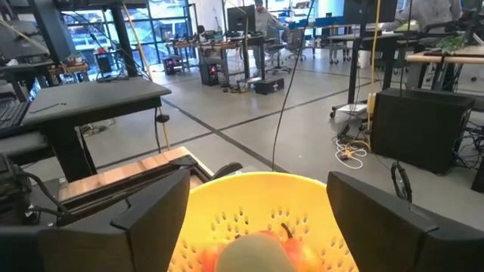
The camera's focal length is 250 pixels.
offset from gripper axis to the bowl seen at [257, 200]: 0.005 meters right; 0.074 meters down
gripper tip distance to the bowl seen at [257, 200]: 0.116 meters
